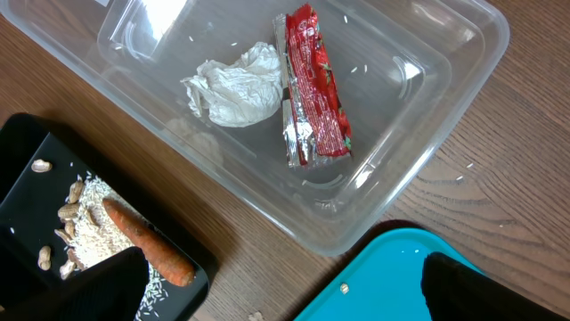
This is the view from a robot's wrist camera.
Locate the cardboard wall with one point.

not visible

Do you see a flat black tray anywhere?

yes

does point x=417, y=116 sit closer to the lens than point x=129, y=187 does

yes

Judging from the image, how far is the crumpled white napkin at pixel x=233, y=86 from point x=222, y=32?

8.8 centimetres

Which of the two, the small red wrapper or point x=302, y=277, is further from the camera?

point x=302, y=277

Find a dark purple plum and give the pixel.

can't see any dark purple plum

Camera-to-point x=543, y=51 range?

26.1 centimetres

